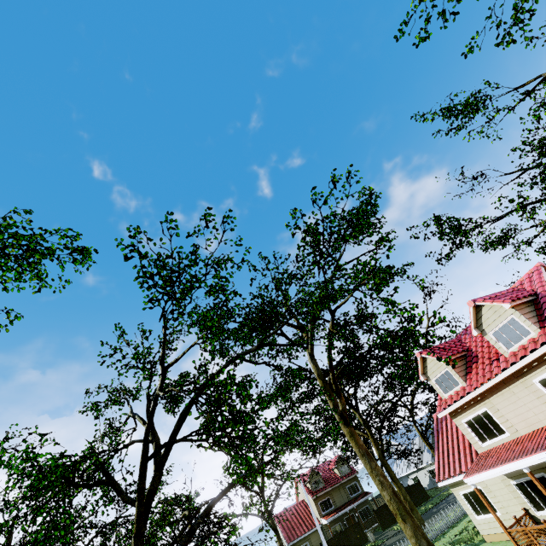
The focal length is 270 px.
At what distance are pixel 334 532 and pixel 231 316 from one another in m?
46.6

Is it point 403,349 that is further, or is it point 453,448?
point 403,349

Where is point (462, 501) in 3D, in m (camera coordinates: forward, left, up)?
(17.25, -11.99, -14.42)

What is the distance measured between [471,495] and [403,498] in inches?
467

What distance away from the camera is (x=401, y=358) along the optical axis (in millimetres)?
24453

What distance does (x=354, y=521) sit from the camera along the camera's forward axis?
126 feet

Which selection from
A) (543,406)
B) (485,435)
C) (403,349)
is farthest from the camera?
(403,349)

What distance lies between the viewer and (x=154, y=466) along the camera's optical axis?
8.76 meters

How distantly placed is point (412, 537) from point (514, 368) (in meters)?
13.9

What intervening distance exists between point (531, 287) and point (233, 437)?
16.0m

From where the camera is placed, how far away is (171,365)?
7.57m

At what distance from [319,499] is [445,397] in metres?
34.3

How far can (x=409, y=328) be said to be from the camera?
57.6 feet

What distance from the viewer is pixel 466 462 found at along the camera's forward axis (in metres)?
16.5

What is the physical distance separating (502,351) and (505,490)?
8.35 metres

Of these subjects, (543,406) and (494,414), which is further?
(494,414)

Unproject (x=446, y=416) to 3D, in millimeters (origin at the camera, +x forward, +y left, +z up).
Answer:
(20203, -12848, -10638)

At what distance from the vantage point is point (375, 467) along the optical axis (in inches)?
802

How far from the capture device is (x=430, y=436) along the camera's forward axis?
143 feet

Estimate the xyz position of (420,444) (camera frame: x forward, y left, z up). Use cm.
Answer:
(4538, -2446, -2843)

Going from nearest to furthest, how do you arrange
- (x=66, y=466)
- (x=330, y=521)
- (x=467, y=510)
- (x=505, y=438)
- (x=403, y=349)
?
(x=66, y=466), (x=505, y=438), (x=467, y=510), (x=403, y=349), (x=330, y=521)

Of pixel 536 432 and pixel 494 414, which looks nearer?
pixel 536 432

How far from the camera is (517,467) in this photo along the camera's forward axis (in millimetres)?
11578
